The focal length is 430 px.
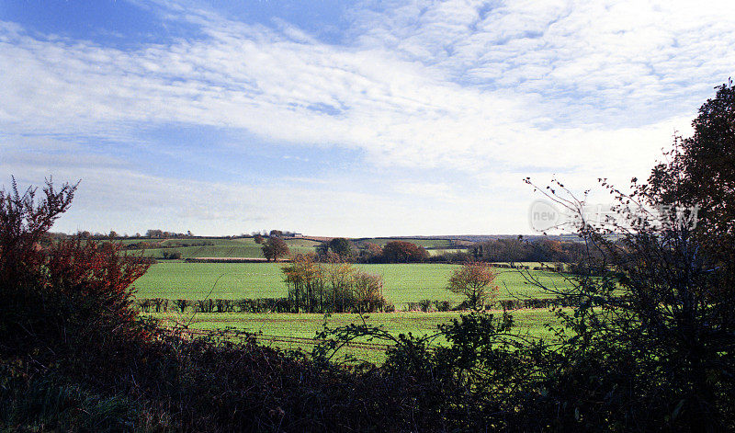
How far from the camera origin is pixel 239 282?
65875 mm

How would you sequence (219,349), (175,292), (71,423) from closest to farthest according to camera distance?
(71,423) < (219,349) < (175,292)

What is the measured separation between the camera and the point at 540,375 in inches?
201

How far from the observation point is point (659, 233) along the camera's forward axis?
5.14m

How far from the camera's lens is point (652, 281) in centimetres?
474

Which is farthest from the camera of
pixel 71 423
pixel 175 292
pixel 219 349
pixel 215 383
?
pixel 175 292

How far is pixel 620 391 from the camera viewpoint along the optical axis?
169 inches

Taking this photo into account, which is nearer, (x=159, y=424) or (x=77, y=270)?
(x=159, y=424)

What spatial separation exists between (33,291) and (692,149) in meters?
15.7

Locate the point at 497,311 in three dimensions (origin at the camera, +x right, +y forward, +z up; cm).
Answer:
(1354, 4438, -985)

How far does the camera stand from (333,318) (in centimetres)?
3600

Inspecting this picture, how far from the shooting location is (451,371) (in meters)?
5.68

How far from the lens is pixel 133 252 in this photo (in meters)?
12.1

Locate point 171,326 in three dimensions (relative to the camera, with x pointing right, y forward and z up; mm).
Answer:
(-3841, 8344, -2159)

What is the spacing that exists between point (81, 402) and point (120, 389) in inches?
30.2

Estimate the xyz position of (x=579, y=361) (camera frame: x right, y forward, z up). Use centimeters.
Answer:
(235, 473, -161)

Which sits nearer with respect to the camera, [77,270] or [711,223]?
[711,223]

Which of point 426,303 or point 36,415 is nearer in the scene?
point 36,415

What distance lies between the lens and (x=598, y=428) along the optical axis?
420 cm

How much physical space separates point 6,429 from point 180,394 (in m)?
1.81

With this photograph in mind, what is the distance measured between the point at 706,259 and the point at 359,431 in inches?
177

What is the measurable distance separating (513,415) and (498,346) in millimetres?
1528

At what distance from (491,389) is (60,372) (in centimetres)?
635
